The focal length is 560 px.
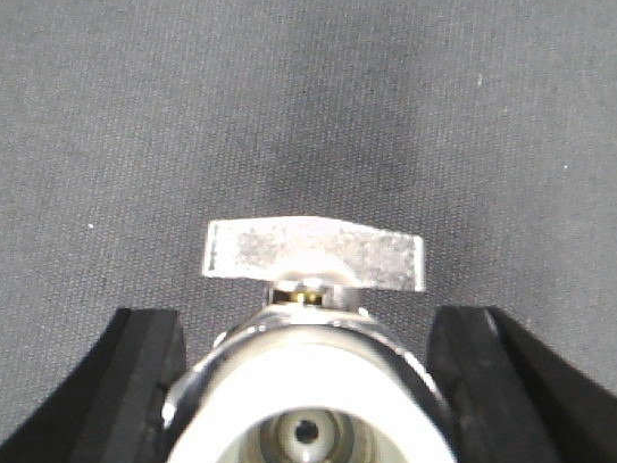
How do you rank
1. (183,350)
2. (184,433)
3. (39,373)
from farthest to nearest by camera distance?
1. (39,373)
2. (183,350)
3. (184,433)

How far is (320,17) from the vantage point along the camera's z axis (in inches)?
9.72

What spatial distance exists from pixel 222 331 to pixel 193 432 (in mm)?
149

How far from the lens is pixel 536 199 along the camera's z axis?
0.24 meters

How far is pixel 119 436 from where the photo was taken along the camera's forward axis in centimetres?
8.1

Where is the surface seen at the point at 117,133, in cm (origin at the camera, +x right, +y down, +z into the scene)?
(-8.2, -4.2, 24.0)

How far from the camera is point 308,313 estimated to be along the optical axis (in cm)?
11.0

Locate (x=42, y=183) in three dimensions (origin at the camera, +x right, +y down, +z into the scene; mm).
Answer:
(-112, -20, 238)

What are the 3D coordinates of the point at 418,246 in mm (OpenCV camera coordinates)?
(25, 3, 130)

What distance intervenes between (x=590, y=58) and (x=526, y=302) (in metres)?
0.11

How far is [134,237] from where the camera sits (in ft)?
0.77

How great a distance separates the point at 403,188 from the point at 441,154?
22 mm

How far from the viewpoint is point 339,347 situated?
0.306ft

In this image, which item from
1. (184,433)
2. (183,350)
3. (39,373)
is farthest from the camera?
(39,373)

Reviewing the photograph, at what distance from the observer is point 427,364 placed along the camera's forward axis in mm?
115

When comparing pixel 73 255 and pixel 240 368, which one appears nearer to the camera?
pixel 240 368

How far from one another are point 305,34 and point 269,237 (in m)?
0.15

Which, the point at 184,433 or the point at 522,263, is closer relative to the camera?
the point at 184,433

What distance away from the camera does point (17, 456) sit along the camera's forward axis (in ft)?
0.25

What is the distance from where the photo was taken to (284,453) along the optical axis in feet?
0.40

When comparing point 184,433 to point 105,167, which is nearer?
point 184,433

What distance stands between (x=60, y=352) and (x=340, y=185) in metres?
0.13

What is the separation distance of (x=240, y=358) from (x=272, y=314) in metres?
0.02
